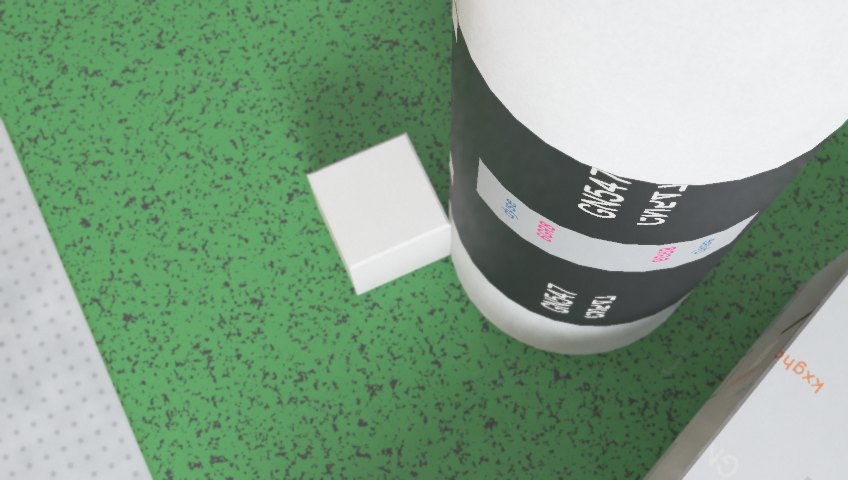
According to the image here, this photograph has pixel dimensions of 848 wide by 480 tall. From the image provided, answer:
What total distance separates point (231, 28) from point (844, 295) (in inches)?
8.08

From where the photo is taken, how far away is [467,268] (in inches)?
12.00

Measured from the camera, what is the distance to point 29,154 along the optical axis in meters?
0.344

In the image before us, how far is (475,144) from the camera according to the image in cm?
21.7

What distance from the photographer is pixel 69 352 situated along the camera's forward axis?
114.9 centimetres

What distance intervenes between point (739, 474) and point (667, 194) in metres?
0.090

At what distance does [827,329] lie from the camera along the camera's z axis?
254 mm

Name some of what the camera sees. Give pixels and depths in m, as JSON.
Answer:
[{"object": "block", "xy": [382, 213], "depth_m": 0.305}]

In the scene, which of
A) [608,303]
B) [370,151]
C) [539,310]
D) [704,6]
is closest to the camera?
[704,6]

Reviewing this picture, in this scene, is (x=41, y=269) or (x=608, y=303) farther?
(x=41, y=269)

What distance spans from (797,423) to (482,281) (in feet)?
0.292

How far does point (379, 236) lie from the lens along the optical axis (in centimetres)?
30.3

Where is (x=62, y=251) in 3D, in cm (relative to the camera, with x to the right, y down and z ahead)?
(-11.0, 0.4, 33.5)

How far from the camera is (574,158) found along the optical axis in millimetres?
181

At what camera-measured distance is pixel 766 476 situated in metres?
0.245

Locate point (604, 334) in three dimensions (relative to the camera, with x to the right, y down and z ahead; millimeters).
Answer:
(49, 25, 296)

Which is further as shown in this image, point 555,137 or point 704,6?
point 555,137

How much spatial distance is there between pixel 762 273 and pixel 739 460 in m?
0.098
